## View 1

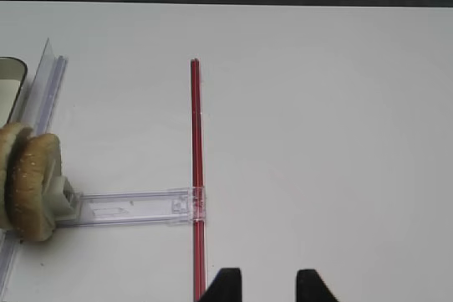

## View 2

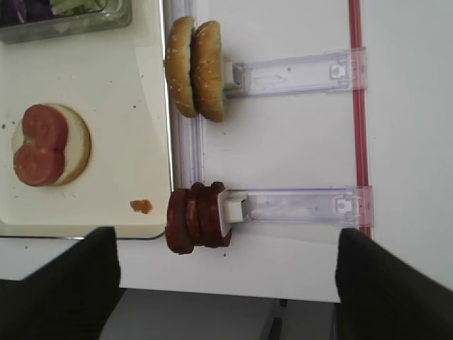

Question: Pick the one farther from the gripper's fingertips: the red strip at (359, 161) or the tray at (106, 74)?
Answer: tray

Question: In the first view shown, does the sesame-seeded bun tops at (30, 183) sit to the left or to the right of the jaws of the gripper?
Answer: left

